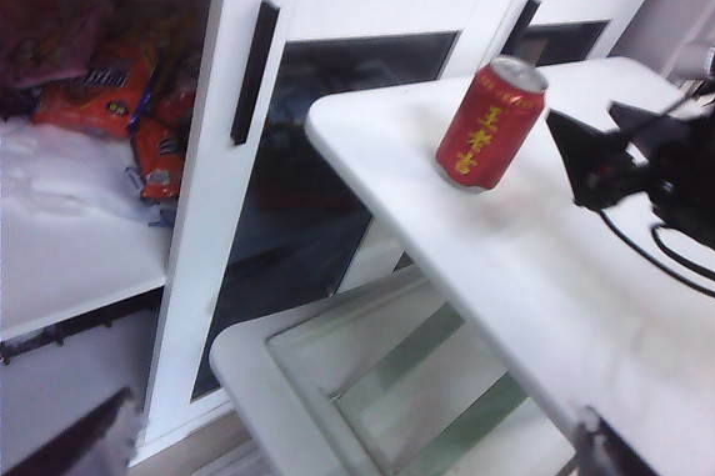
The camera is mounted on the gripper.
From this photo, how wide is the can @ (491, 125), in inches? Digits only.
2.4
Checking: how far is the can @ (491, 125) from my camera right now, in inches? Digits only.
18.5
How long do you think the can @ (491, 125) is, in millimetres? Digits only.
121
